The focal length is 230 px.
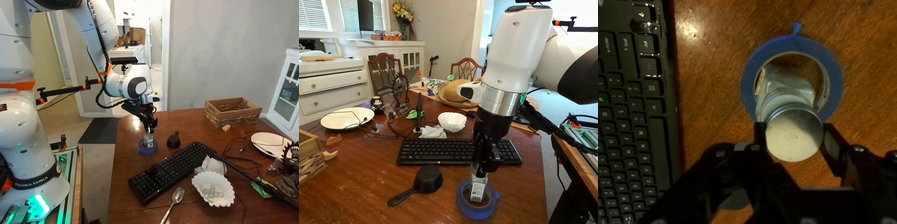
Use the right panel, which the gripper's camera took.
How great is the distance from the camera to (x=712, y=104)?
28.2cm

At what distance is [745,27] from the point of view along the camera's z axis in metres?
0.241

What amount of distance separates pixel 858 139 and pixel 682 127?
225 millimetres

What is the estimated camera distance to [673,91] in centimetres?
26.8

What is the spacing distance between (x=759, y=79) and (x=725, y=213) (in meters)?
0.233

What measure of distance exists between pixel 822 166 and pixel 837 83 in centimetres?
12.8

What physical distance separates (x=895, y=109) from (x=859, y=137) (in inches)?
2.08

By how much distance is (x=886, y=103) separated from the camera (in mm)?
266

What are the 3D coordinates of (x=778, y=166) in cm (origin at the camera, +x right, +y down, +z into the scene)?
(1.4, 2.4, 10.0)

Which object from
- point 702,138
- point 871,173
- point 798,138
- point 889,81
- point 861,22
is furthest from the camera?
point 702,138

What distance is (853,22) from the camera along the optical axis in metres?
0.232

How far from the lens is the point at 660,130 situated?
0.282 meters

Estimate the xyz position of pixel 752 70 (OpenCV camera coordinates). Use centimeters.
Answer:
(0.5, -4.3, 23.6)

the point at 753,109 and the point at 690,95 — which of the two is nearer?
the point at 753,109

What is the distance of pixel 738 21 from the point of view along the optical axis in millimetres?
239

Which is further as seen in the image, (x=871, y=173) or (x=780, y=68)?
(x=780, y=68)

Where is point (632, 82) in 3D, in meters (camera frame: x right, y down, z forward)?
(-0.127, -0.033, 0.256)

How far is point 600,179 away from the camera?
0.312m

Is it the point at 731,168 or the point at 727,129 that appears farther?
the point at 727,129

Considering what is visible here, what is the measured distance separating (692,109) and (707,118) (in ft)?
0.068

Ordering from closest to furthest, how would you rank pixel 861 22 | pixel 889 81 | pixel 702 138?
1. pixel 861 22
2. pixel 889 81
3. pixel 702 138

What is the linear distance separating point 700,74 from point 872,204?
0.742 feet

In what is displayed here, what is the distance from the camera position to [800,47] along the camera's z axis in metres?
0.223
